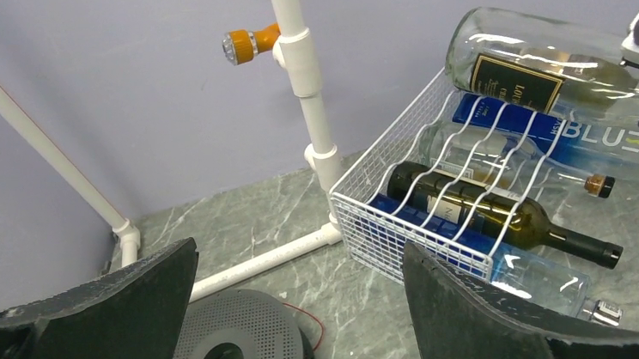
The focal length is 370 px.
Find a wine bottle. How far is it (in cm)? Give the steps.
Pixel: (528, 60)
Edges: (551, 113), (575, 24)
Size in pixels = sqrt((575 - 551)^2 + (113 - 24)^2) = 92 px
Physical size ≈ 8.1 cm
Distance from the camera = focal length * physical size / size in pixels = 370 * 8.1 / 92 = 32.6 cm
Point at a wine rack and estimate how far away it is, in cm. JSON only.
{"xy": [377, 233], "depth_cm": 46.3}
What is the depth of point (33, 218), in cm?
58.3
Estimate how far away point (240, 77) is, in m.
0.606
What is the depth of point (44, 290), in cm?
56.6
